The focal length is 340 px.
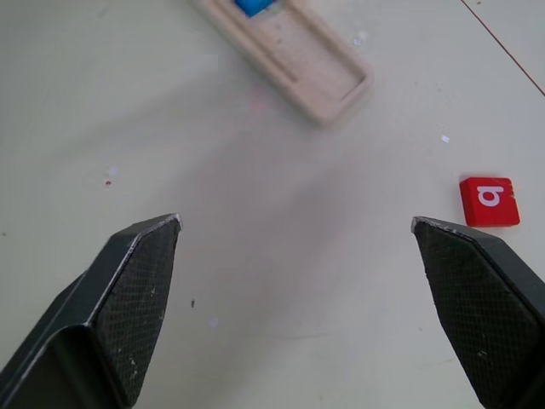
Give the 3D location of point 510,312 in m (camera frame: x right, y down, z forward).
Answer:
(0.044, 0.020, 0.061)

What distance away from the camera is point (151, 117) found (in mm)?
187

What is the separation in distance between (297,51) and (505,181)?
15.5 cm

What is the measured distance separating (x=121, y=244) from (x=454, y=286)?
7.7 centimetres

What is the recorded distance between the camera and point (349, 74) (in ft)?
0.714

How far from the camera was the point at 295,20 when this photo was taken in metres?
0.222

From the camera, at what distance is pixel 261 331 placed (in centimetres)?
16.2

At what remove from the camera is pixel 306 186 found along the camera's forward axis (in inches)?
7.57

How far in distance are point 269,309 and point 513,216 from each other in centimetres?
16.0

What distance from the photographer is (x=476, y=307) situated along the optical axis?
70 mm

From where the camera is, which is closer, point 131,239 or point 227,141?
point 131,239

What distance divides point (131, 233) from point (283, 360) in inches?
4.53

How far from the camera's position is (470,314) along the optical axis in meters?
0.073

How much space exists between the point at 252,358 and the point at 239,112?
133 mm

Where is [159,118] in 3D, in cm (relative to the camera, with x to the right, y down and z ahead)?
(-6.1, -4.8, 18.8)

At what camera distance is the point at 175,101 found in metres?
0.192

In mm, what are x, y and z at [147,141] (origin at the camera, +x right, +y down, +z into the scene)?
(-66, -35, 184)

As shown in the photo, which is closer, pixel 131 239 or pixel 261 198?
pixel 131 239

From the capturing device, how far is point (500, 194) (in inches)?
8.12

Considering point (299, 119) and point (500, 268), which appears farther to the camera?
point (299, 119)
